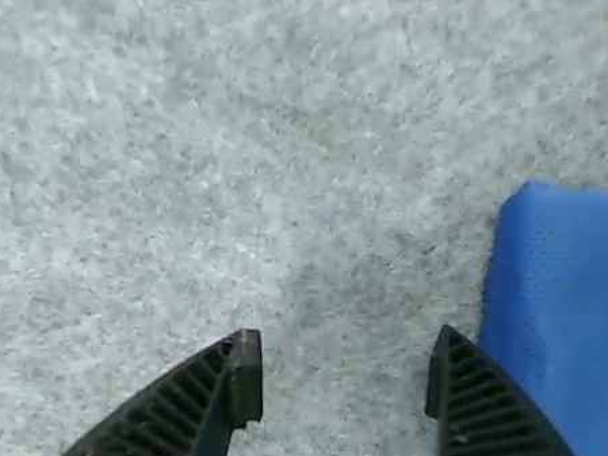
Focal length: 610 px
**Looking at this photo, what's the depth of point 477,22?**
Approximately 13.1 centimetres.

**How far off is the grey counter at 203,102 from whoever took this picture?**
Approximately 13.3 centimetres.

**Could you estimate how far point 438,209 is from the camera?**
Approximately 13.9 centimetres.

